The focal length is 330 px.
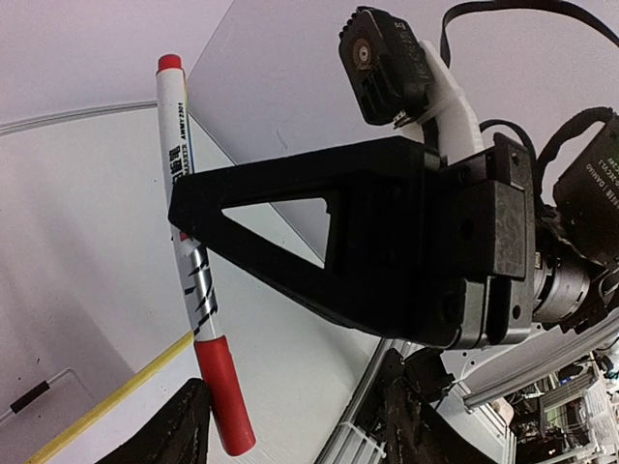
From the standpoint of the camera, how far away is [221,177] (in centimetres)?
9.6

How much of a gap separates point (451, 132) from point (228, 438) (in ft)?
0.467

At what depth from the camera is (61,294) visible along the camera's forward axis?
0.330 meters

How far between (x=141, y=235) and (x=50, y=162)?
20.3 centimetres

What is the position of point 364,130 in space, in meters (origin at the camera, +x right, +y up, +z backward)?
(0.119, 0.181, -0.598)

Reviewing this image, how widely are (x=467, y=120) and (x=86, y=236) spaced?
46.9 centimetres

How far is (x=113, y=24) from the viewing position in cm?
44.6

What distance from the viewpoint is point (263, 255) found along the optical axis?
93mm

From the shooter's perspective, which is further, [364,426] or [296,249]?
[296,249]

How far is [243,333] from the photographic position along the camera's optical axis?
468 mm

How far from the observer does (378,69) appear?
12.4 cm

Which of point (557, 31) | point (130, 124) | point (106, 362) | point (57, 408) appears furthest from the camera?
point (130, 124)

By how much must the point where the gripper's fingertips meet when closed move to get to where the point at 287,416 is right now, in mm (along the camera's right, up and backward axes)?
(-20, -221, -326)

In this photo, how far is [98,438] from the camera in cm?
13.8

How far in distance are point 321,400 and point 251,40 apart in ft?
2.365

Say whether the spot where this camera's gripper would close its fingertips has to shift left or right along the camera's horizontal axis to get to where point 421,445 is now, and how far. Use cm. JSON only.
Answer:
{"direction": "right", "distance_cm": 2.9}

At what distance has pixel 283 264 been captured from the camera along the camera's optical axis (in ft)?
0.305

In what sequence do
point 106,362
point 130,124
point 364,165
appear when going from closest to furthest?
point 364,165
point 106,362
point 130,124

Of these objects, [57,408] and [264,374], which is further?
[264,374]

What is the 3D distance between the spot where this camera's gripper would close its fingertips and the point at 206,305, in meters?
0.040

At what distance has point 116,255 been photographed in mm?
414

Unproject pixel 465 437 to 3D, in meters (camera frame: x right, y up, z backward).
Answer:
(0.374, -0.481, -0.578)

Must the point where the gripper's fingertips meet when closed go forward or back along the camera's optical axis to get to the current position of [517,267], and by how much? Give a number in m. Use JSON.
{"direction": "back", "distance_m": 0.018}

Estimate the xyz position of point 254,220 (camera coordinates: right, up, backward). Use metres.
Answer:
(-0.090, 0.010, -0.638)

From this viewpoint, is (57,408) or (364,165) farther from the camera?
(57,408)

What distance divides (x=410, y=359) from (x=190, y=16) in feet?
2.590

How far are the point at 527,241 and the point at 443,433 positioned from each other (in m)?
0.057
